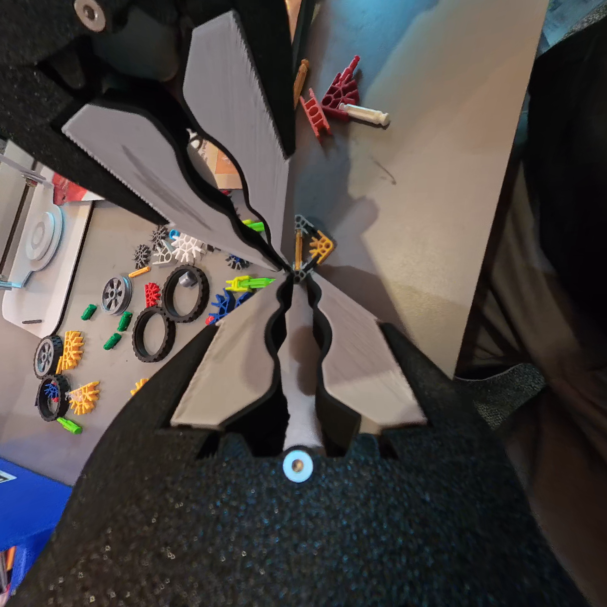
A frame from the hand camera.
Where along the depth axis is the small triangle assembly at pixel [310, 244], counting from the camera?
15.4 centimetres.

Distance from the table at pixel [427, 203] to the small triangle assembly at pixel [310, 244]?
6.6 centimetres.

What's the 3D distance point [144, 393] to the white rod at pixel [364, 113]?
17.6 centimetres.

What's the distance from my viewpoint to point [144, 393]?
7.1 centimetres.

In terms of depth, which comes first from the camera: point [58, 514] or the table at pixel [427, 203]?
The table at pixel [427, 203].

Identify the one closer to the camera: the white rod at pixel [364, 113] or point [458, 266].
Point [458, 266].

